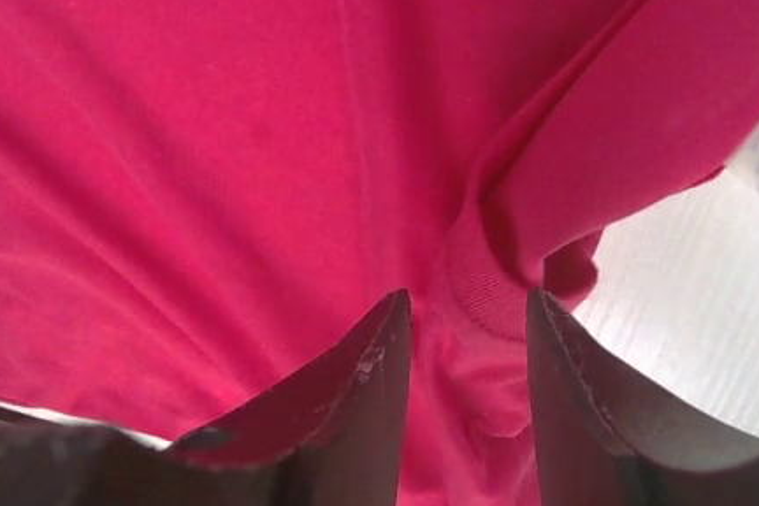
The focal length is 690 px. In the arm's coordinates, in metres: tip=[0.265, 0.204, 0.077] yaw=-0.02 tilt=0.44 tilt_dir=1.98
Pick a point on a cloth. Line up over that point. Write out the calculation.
Cloth: at (266, 62)
Where the gripper would land: (475, 280)
Offset right in the image ≈ -0.071 m
Offset up in the image ≈ 0.035 m
Image right, in the arm's axes = (cos(yaw), sin(yaw)) = (cos(-0.02), sin(-0.02)) = (1.000, -0.020)
Image up, in the arm's axes = (-sin(yaw), cos(yaw)) = (0.020, 1.000)
Move = offset right * image right + offset up * image up = -0.071 * (1.000, -0.020) + 0.035 * (0.020, 1.000) = (-0.070, 0.036) m
Target = tip + move = (0.265, 0.204) + (-0.070, 0.036) = (0.195, 0.240) m
Distance to move = sqrt((-0.070)^2 + 0.036^2) = 0.079 m
Lined up to begin with (within 0.02 m)? 0.079 >= 0.02, so no
